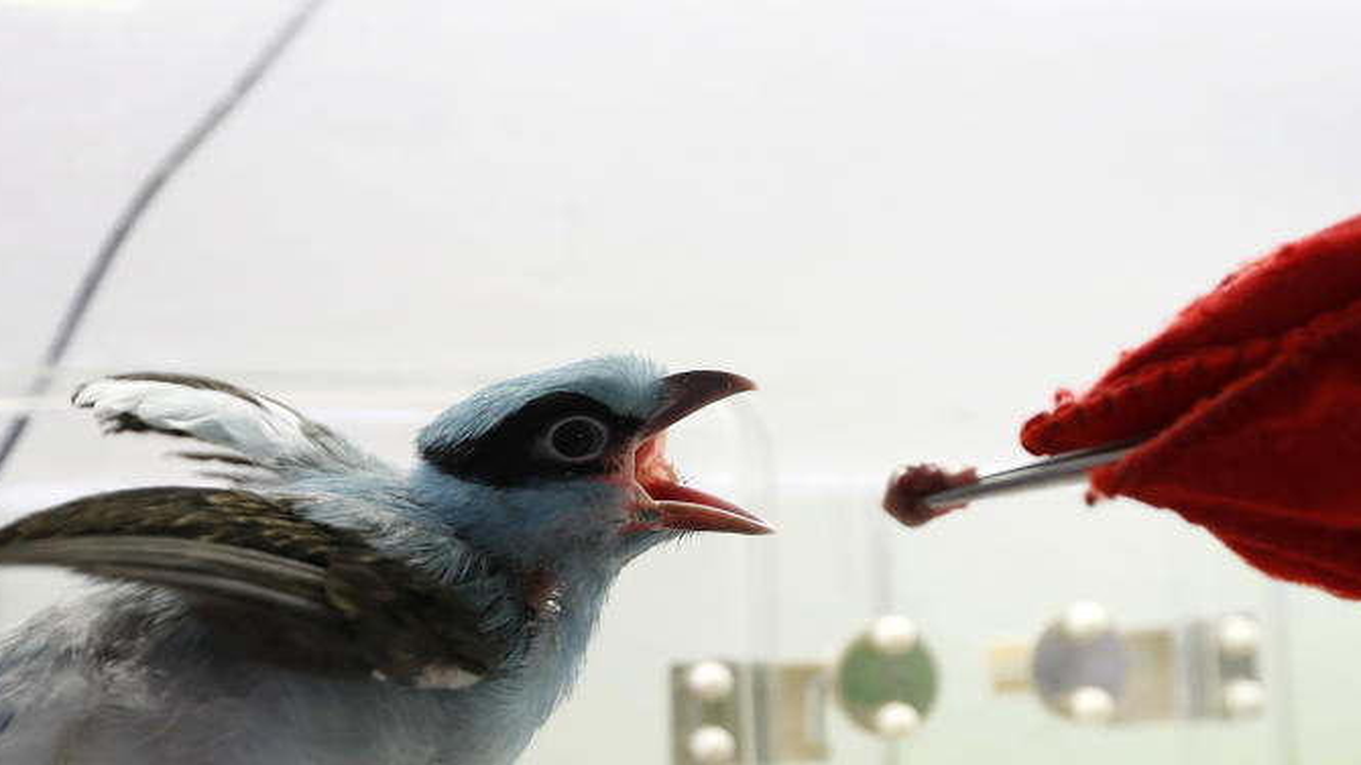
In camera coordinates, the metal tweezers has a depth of 29.3 centimeters.
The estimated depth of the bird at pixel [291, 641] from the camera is 30.4 centimeters.
